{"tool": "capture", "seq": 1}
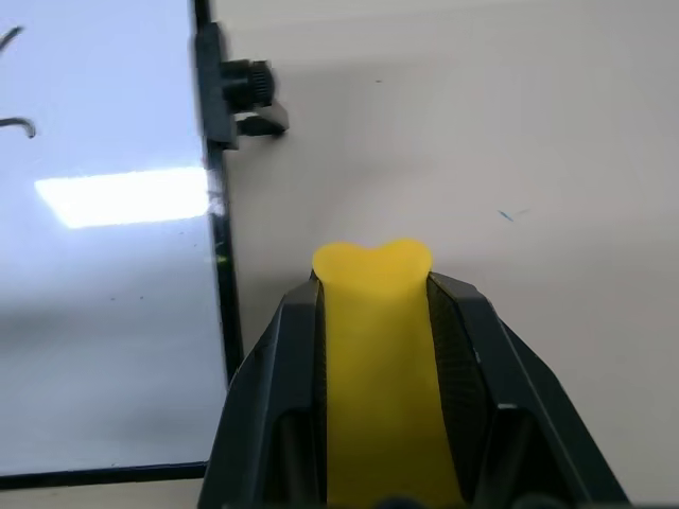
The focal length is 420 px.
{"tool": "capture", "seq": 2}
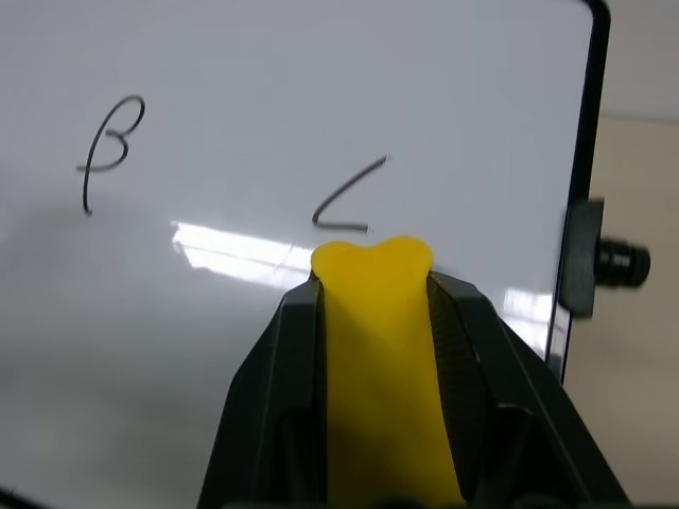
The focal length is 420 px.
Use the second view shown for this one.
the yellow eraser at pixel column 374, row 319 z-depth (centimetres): 9.5
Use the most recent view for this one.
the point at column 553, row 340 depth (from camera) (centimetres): 11.8
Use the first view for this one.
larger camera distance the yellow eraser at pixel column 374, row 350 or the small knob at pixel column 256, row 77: small knob
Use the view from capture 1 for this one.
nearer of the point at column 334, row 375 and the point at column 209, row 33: point at column 334, row 375
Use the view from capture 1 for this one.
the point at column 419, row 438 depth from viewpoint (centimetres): 8.2
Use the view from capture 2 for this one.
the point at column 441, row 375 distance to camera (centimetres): 8.6
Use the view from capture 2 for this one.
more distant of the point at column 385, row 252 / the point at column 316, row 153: point at column 316, row 153
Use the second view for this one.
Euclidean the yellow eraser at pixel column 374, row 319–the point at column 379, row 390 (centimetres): 1.6
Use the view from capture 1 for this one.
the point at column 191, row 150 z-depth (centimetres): 12.1
